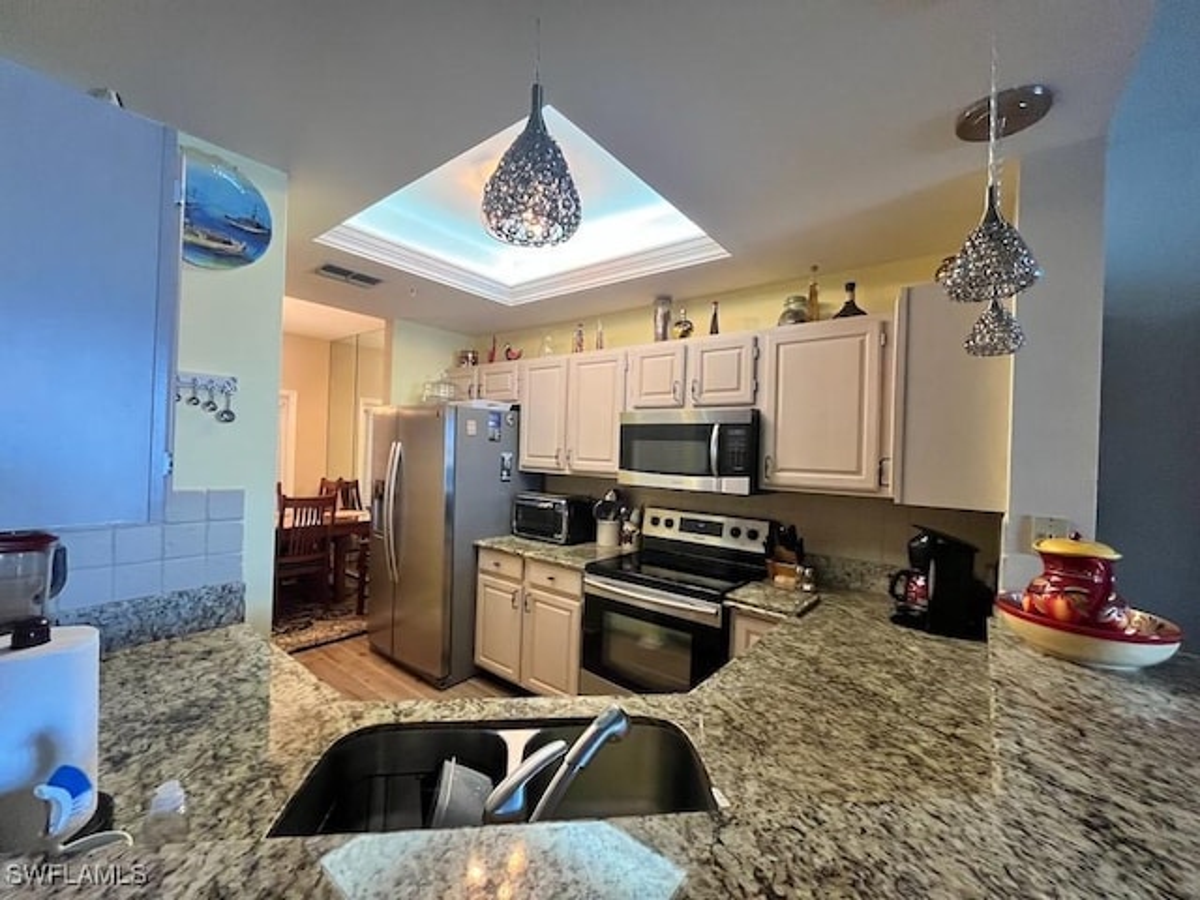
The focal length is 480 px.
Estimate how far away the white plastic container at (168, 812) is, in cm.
64.8
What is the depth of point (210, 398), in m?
1.543
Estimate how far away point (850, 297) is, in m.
2.115
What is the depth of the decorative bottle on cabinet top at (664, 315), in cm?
274.8
